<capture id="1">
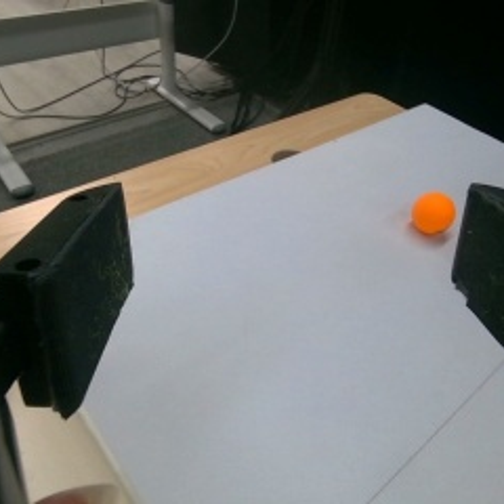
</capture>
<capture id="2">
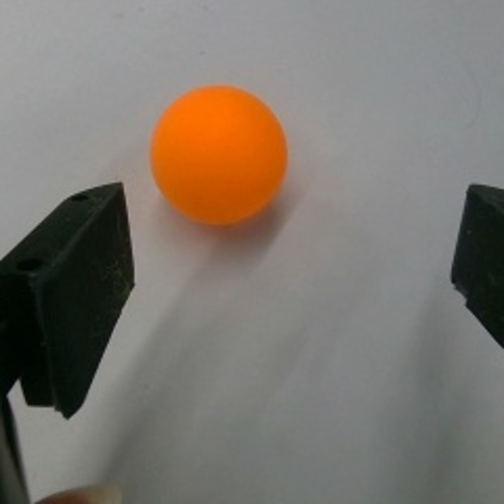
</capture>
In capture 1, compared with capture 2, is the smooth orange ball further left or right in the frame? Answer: Right.
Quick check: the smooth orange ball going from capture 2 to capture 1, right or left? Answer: Right.
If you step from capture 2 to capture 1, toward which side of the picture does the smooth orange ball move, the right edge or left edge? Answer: Right edge.
